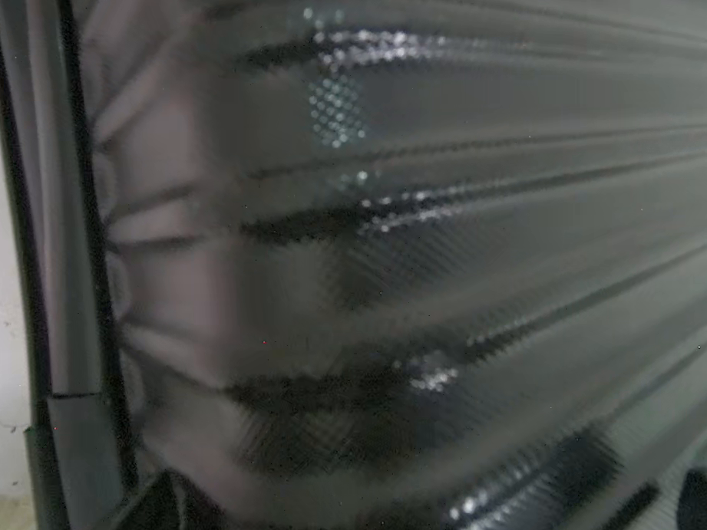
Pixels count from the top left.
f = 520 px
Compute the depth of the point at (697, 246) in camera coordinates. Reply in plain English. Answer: About 11.7 cm from the camera.
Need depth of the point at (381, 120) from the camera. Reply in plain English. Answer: That's 7.2 cm.
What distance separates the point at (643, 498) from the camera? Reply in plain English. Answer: The depth is 10.5 cm.
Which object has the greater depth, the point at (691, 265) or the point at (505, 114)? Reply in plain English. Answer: Looks like the point at (691, 265).
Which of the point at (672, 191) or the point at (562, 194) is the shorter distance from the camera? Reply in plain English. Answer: The point at (562, 194) sits closer.
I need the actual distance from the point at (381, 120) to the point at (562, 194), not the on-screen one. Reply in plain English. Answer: Roughly 3.9 cm in a straight line.
